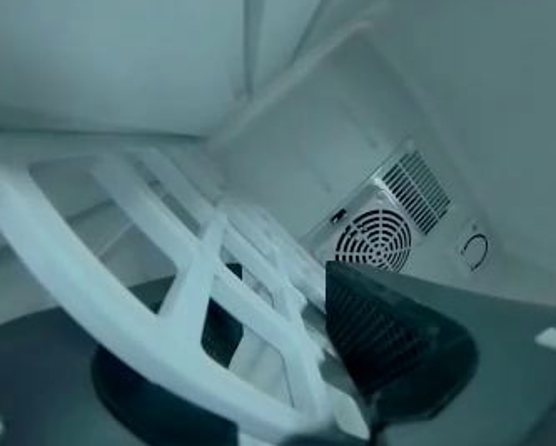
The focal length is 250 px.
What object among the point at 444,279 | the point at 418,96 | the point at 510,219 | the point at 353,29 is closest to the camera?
the point at 353,29

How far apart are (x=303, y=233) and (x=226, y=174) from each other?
0.08m

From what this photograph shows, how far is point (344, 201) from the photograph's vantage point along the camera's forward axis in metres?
0.22

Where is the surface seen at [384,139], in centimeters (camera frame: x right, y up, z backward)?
(9.9, 7.3, -21.1)

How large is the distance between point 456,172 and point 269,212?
0.20 metres

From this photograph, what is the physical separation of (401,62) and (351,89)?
0.192 feet

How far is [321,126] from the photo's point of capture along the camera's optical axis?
0.648 ft

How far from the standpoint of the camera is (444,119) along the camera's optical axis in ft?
0.66

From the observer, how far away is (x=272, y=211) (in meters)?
0.22

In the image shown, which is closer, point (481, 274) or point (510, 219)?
point (510, 219)

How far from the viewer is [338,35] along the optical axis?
0.17 meters

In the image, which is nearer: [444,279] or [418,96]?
[418,96]

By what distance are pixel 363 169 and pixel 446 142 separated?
102 mm

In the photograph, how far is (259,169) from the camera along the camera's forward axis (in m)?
0.20

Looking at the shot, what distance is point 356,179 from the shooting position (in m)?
0.22

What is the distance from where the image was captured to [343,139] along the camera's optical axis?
0.20 metres

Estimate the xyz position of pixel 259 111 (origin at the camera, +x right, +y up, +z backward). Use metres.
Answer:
(-0.015, 0.088, -0.186)

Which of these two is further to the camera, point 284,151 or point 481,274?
point 481,274

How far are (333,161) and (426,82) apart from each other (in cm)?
11.5

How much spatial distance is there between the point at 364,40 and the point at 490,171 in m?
0.18

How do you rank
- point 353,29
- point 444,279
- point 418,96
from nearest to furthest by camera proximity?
point 353,29 → point 418,96 → point 444,279

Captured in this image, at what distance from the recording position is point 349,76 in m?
0.18

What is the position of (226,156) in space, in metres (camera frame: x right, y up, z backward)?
(-0.042, 0.053, -0.196)
